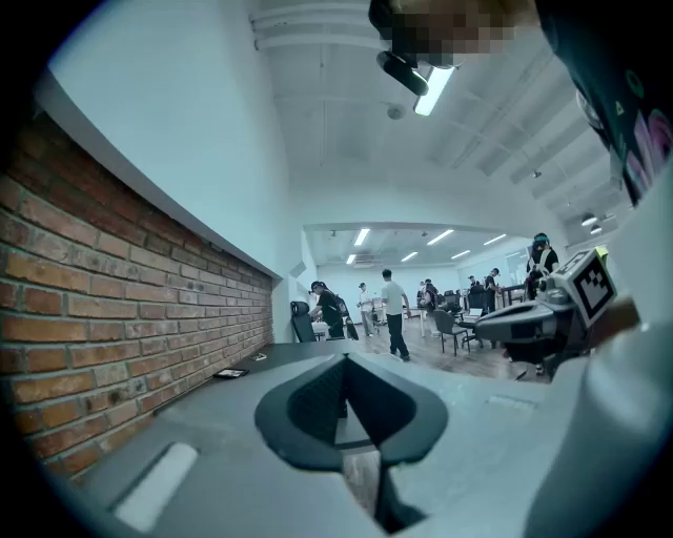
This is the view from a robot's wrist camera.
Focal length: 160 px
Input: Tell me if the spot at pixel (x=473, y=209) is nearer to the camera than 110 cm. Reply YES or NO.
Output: NO.
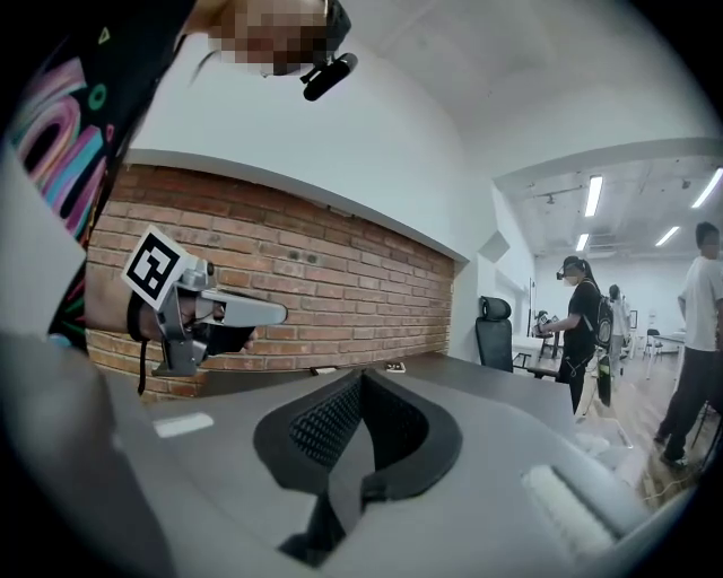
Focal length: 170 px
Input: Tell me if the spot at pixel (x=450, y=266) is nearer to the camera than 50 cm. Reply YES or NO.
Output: NO.
